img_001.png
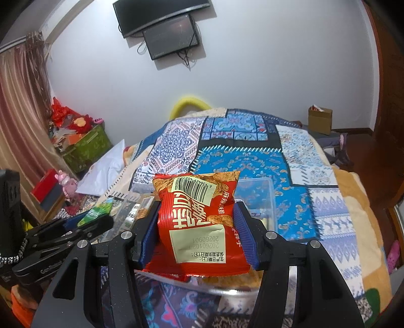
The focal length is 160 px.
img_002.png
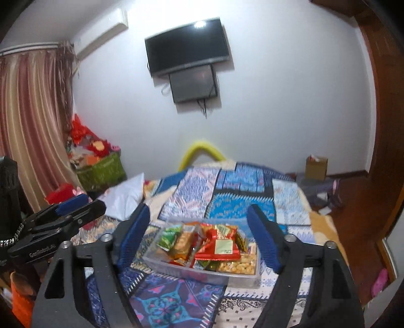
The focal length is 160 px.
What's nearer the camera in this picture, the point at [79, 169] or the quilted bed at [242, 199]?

the quilted bed at [242, 199]

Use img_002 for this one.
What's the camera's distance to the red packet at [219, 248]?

26.4 centimeters

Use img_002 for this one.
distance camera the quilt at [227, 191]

56.8 centimeters

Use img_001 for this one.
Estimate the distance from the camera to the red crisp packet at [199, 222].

9.4 centimeters

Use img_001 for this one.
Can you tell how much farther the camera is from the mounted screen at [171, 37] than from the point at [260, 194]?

58.6 centimeters

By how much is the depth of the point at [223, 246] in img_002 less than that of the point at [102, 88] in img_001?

93.0 centimeters

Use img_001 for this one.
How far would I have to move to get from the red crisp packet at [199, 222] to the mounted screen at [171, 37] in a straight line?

123.3 centimeters

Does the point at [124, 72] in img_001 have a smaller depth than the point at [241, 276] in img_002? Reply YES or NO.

NO

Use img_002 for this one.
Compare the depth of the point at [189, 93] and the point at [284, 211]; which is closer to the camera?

the point at [284, 211]

